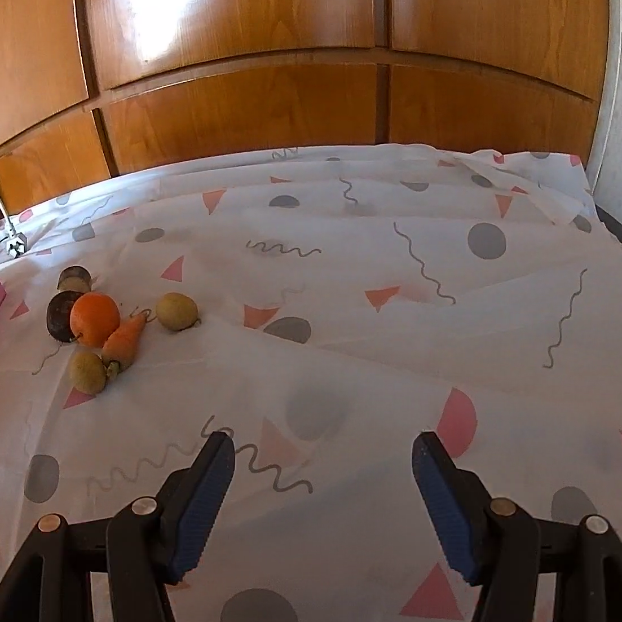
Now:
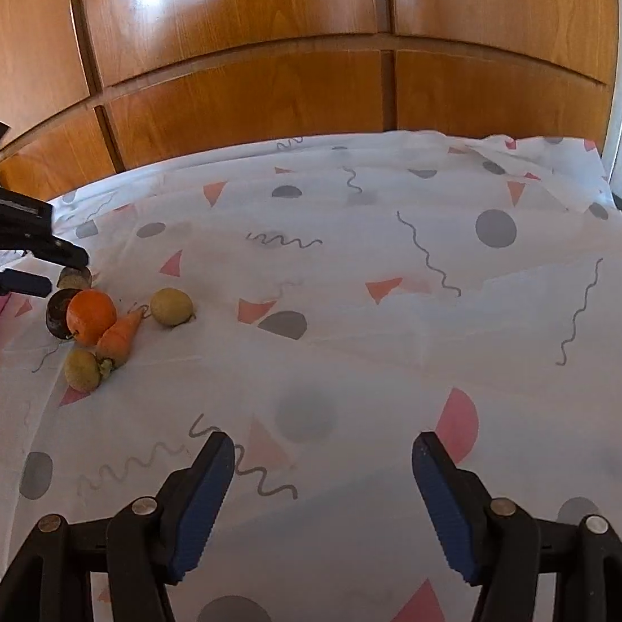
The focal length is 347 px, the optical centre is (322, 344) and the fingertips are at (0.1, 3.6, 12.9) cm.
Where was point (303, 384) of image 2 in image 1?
[310, 386]
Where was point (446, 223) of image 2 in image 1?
[440, 235]
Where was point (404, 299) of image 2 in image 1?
[402, 306]
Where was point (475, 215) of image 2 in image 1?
[467, 227]
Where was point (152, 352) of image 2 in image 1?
[158, 355]
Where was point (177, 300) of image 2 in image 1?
[183, 305]
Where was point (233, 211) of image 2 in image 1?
[232, 219]
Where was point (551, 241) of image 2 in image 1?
[538, 253]
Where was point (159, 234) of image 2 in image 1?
[158, 240]
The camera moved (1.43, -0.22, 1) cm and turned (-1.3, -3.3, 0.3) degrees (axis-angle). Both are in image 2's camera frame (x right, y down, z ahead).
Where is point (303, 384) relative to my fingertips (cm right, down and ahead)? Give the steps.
Match in image 1: (310, 386)
Lens distortion: small
Without the rotation = (310, 386) rotated by (1.3, 3.3, -0.3) degrees = (330, 378)
Shift in x = 330 - 303 = 27 px
Pixels from centre = 330 - 322 = 8 px
Depth = (focal length * move right - pixels from centre * move ahead) / shift = (347 * 1.43 - 8 * 1) / 27 = (496.21 - 8) / 27 = 488.21 / 27 = 18.1 cm
Right of the camera = (x - centre x) * depth / focal length = (303 - 322) * 18.1 / 347 = -1.0 cm
Down from the camera = (y - centre y) * depth / focal length = (384 - 344) * 18.1 / 347 = 2.1 cm
From the fingertips = (right, down, depth) - fingertips = (-1.0, 2.1, 18.1) - (0.1, 3.6, 12.9) = (-1.1, -1.5, 5.2) cm
Between the fingers? no
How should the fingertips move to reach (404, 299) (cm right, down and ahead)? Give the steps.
Match in image 1: (402, 306)
Lens distortion: small
Without the rotation = (402, 306) rotated by (1.3, 3.3, -0.3) degrees = (423, 297)
Shift in x = 423 - 404 = 19 px
Pixels from centre = 423 - 322 = 101 px
Depth = (focal length * move right - pixels from centre * move ahead) / shift = (347 * 1.43 - 101 * 1) / 19 = (496.21 - 101) / 19 = 395.21 / 19 = 20.8 cm
Right of the camera = (x - centre x) * depth / focal length = (404 - 322) * 20.8 / 347 = 4.9 cm
Down from the camera = (y - centre y) * depth / focal length = (299 - 344) * 20.8 / 347 = -2.7 cm
From the fingertips = (right, down, depth) - fingertips = (4.9, -2.7, 20.8) - (0.1, 3.6, 12.9) = (4.8, -6.3, 7.9) cm
Between the fingers? no
